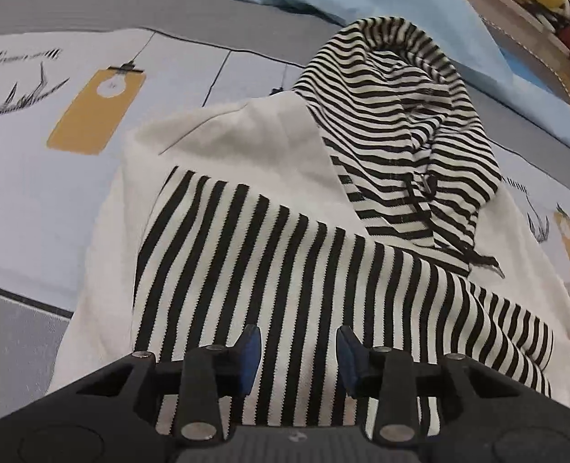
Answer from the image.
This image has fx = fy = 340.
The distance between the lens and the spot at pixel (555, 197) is 41.3 centimeters.
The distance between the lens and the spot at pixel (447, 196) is 29.8 centimeters.
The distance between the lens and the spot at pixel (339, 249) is 23.1 centimeters.
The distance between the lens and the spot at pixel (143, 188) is 21.7 centimeters.
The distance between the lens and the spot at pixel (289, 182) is 26.6 centimeters.
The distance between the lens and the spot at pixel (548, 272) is 30.8 centimeters.
